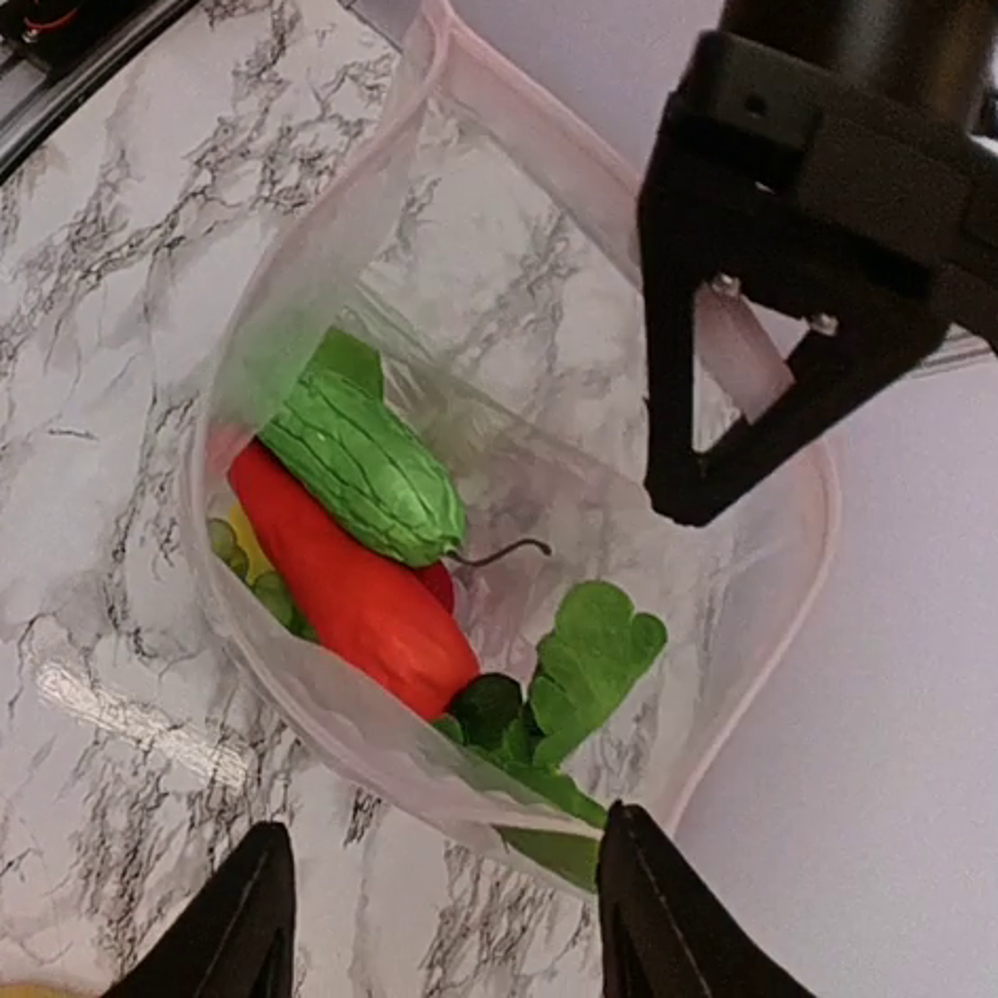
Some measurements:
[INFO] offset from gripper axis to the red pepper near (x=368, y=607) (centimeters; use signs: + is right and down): [-2.2, 5.7]
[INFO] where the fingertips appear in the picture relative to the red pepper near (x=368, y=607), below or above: below
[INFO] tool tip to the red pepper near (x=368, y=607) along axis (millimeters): 140
